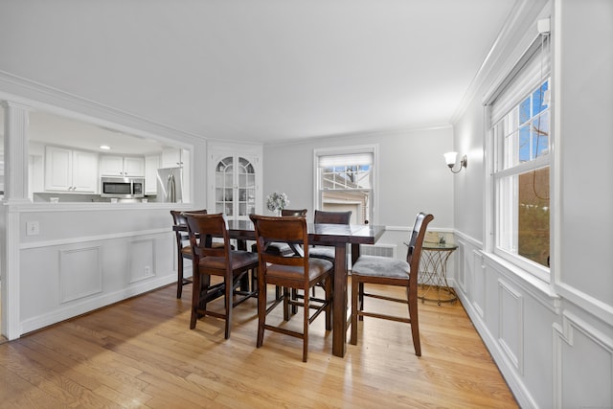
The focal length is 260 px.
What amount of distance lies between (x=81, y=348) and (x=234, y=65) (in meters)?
2.66

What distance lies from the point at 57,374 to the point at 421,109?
4.15 metres

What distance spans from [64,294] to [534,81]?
432cm

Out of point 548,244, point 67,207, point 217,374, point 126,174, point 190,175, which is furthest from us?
point 126,174

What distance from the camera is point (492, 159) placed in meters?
2.15

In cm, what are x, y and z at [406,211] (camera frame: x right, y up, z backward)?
(155, -10, -395)

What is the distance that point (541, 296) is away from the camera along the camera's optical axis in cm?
128

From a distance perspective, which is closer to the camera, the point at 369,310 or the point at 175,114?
the point at 369,310

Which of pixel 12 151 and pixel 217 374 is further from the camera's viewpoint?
pixel 12 151

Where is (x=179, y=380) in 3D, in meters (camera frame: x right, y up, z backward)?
(-0.86, -1.19, -1.72)

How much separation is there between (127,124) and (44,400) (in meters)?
2.82

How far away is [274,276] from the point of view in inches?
79.4

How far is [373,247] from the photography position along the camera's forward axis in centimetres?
413

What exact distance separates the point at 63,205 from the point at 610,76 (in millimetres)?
3930

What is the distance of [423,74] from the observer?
226 centimetres

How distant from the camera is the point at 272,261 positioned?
1948mm

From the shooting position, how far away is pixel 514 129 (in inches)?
73.9

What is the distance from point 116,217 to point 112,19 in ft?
7.53

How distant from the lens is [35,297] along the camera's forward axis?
2.41 m

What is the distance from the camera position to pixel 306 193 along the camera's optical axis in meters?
4.62

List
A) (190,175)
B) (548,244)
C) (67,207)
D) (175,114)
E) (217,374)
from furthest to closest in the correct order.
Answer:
(190,175)
(175,114)
(67,207)
(217,374)
(548,244)

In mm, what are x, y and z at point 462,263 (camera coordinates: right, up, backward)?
(1850, -706, -3039)

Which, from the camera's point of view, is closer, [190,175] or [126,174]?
[190,175]
